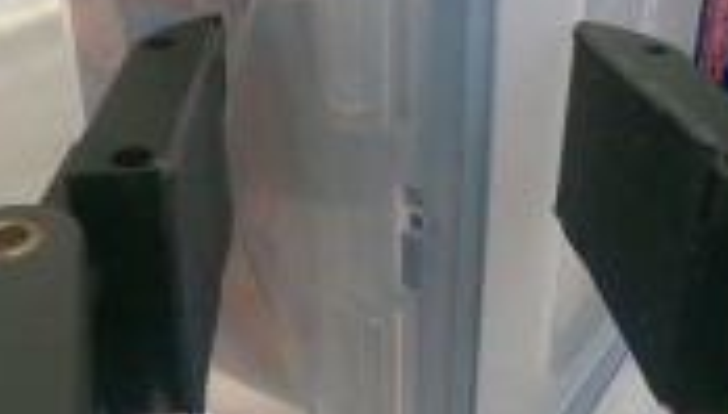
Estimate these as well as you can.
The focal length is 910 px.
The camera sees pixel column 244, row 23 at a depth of 12.8 cm.
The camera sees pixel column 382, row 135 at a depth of 11.4 cm.
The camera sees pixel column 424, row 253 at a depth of 11.9 cm.
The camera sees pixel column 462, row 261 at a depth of 11.8 cm.
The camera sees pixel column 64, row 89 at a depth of 40.3 cm.
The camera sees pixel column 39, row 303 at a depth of 6.8 cm.
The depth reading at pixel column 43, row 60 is 40.9 cm.
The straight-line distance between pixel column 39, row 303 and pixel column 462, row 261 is 6.2 cm.
